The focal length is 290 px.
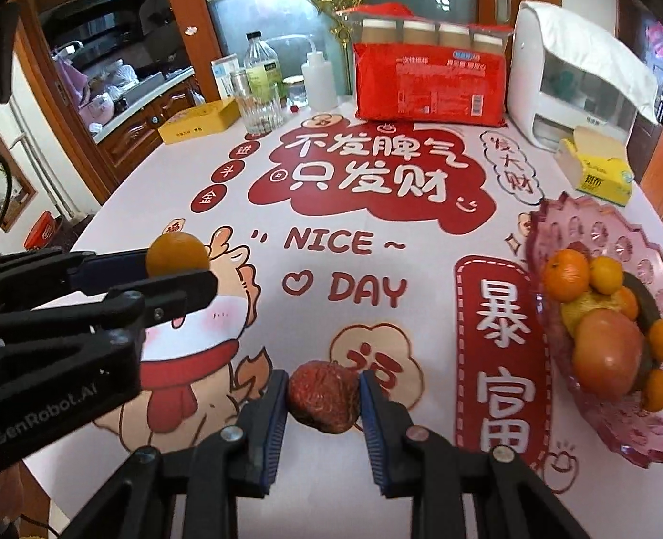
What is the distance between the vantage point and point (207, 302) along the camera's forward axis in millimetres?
120

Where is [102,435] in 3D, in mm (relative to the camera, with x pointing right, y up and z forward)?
(-229, -157, 187)

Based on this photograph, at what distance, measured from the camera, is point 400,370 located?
8.31 inches

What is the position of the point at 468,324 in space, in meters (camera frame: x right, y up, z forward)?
(0.118, -0.044, 0.228)

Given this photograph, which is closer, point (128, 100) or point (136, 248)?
point (136, 248)

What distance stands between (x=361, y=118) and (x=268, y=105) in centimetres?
17.4

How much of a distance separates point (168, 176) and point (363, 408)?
0.528 m

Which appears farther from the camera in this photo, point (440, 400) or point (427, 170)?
point (427, 170)

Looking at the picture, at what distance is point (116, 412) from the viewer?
20.3 cm

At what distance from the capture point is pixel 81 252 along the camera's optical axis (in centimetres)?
10.3

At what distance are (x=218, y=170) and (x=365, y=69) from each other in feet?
0.963

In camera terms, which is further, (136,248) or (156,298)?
(136,248)

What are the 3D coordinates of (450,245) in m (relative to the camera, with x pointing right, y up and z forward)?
(0.123, 0.027, 0.282)

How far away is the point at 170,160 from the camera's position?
1.663ft

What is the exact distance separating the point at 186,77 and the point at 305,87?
4.949 ft

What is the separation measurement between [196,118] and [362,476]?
2.198ft

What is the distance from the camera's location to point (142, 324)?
0.076 metres

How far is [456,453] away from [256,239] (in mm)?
292

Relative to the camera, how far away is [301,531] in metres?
0.141

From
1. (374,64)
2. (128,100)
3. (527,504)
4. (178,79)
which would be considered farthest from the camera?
(178,79)

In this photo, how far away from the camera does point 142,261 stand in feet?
0.399

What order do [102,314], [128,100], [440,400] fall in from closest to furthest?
[102,314], [440,400], [128,100]

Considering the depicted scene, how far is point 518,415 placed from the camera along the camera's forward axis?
17.3 cm
